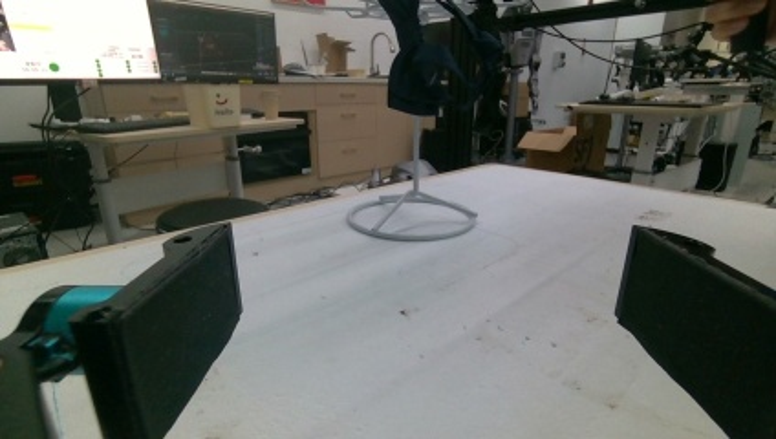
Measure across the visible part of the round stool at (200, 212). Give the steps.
Physical size ≈ 29.0 cm
Opposite edges: (156, 221), (257, 201)
Apparent size = √((257 − 156)² + (221 − 201)²) = 103 px
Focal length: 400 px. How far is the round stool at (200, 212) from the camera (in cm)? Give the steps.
Distance from the camera = focal length × physical size ÷ apparent size = 400 × 29.0 ÷ 103 = 112.6 cm
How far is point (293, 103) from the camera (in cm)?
269.8
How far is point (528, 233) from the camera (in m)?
0.39
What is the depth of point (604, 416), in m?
0.17
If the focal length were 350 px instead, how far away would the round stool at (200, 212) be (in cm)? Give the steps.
Distance from the camera = focal length × physical size ÷ apparent size = 350 × 29.0 ÷ 103 = 98.5 cm
